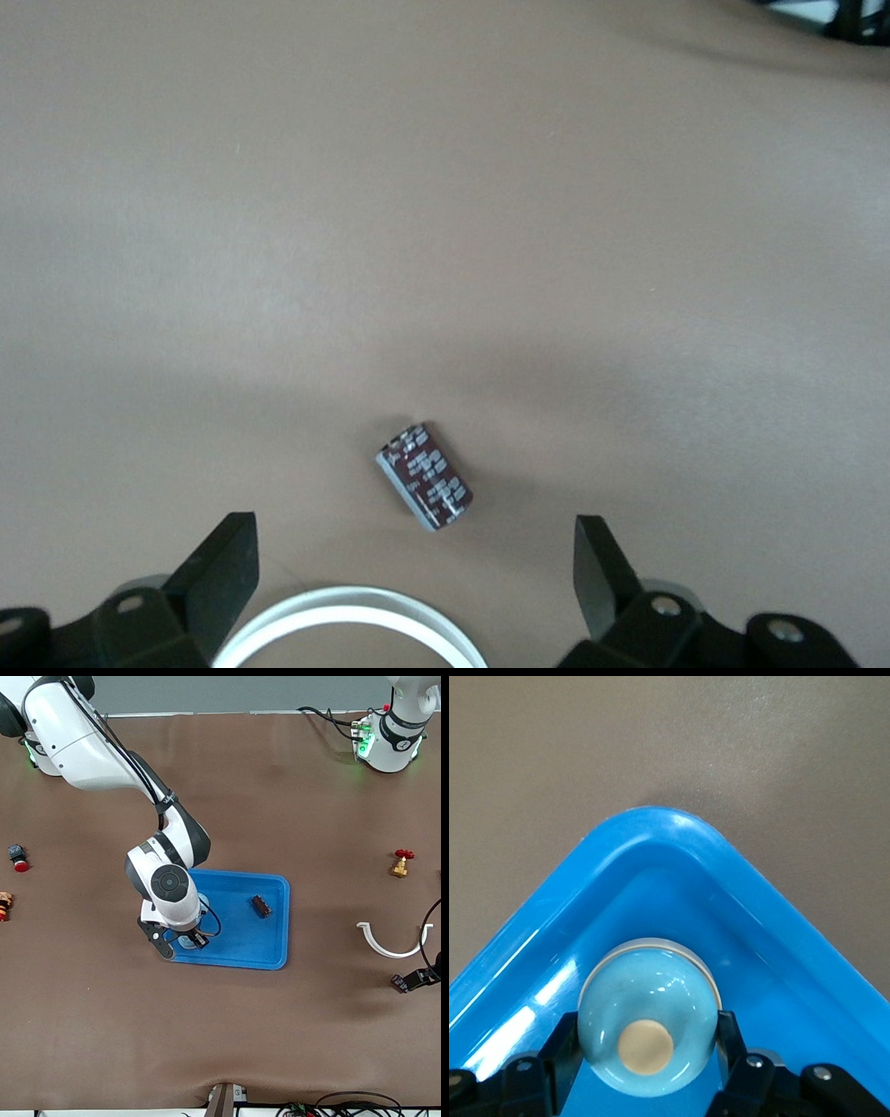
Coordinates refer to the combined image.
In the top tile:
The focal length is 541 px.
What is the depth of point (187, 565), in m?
0.120
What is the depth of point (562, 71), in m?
0.285
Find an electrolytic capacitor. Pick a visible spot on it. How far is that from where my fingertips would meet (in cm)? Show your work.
Where the fingertips would meet: pixel (416, 544), depth ~ 16.4 cm
Electrolytic capacitor: pixel (424, 477), depth ~ 25.8 cm
Ahead = object depth - fingertip depth = 25.8 - 16.4 = 9.4 cm
Right of the fingertips ~ -0.1 cm
Down from the fingertips ~ 0.4 cm
Distance = sqrt(ahead**2 + right**2 + down**2) = sqrt(9.4**2 + (-0.1)**2 + 0.4**2) = 9.4 cm
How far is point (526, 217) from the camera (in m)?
0.286
